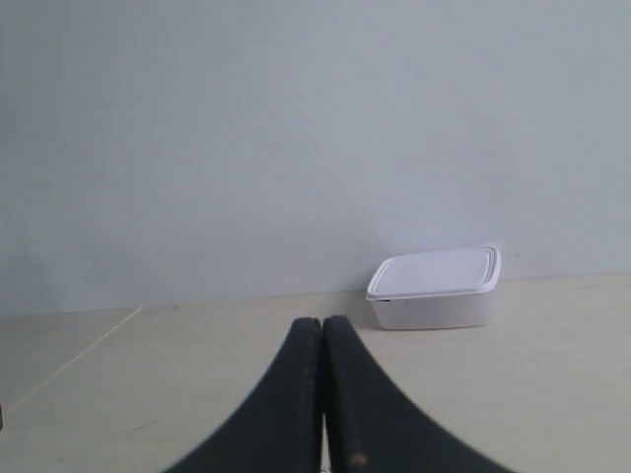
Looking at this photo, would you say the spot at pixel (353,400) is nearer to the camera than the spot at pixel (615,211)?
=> Yes.
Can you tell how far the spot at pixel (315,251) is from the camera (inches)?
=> 35.1
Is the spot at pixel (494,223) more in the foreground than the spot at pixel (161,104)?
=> Yes.
